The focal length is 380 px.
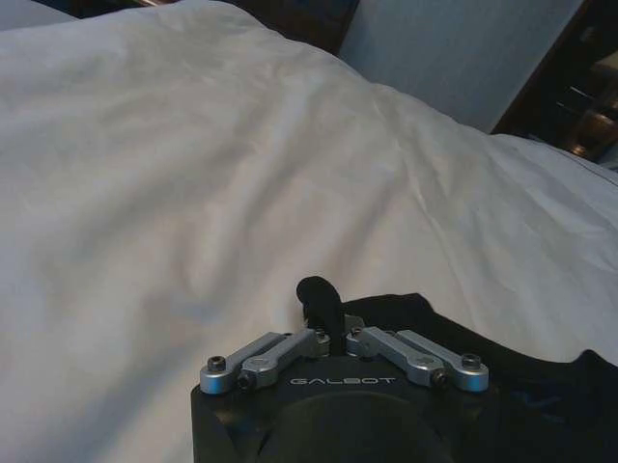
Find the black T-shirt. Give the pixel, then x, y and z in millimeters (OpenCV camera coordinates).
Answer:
(542, 404), at (158, 114, 257)

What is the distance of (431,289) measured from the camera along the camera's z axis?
12.31 inches

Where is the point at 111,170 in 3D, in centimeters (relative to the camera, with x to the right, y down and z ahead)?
(-13.7, -4.6, 25.9)

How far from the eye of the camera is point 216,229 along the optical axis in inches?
10.52

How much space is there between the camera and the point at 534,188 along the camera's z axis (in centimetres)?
82.6

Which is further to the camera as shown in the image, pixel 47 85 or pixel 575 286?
pixel 575 286

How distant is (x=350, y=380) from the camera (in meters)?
0.13

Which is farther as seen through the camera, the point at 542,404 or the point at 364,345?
the point at 542,404

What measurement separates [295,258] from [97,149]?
162 mm

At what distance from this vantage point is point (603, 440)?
0.835 ft

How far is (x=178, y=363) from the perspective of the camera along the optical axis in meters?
0.18

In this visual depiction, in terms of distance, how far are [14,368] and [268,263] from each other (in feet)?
0.49

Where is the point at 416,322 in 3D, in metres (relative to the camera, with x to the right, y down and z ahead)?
(0.075, 0.061, 0.269)

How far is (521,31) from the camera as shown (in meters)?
2.89

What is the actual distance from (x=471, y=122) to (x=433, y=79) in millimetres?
506

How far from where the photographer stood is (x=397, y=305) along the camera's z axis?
0.27 meters

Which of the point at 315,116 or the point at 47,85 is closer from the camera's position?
the point at 47,85

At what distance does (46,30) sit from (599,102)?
2.50 metres
